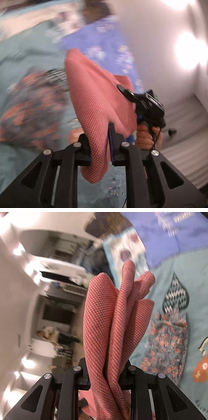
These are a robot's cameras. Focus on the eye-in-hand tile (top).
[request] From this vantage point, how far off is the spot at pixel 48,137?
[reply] 10.1 in
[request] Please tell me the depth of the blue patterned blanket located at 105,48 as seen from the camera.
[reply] 37.1 in
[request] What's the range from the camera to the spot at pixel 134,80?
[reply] 54.6 in
